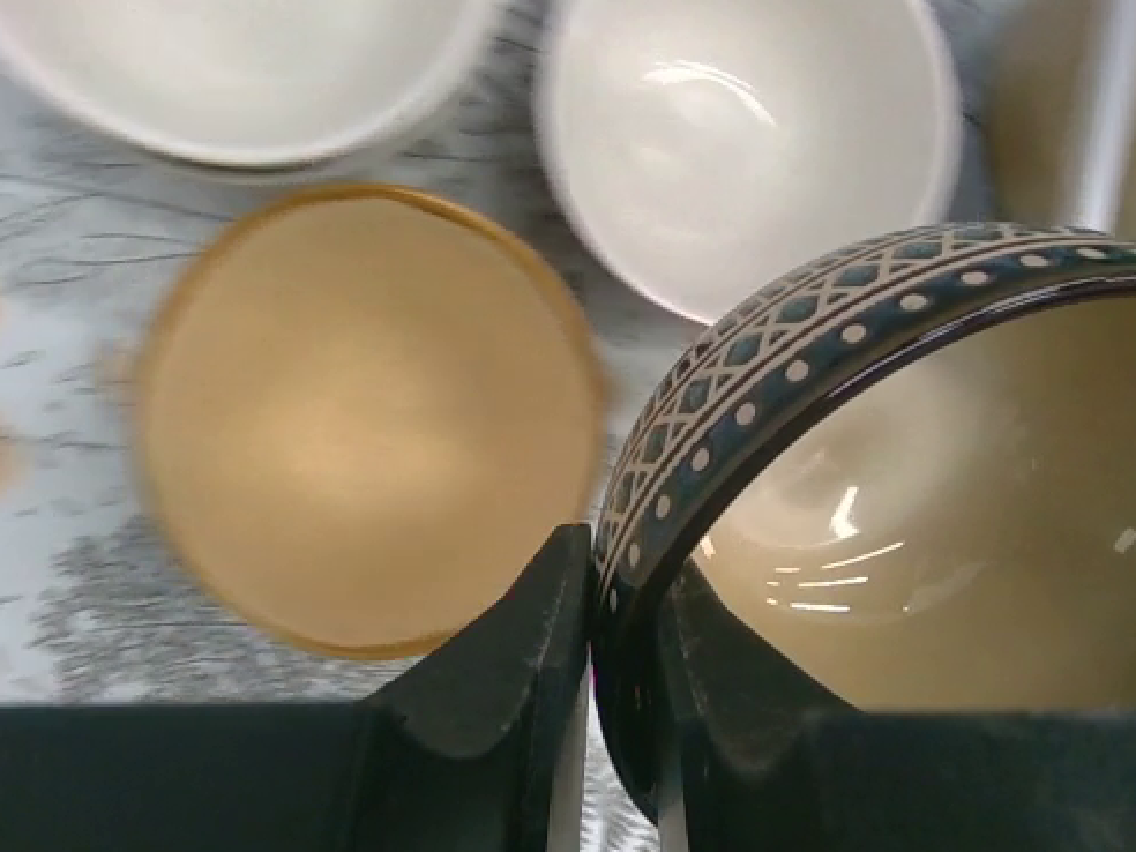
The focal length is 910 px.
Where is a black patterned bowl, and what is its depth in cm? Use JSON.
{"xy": [991, 467], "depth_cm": 16.4}
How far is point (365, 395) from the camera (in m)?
0.23
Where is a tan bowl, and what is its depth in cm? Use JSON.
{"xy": [370, 386], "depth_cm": 22.9}
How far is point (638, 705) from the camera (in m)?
0.12
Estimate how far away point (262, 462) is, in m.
0.22
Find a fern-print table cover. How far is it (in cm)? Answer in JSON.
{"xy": [47, 594], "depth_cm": 25.8}
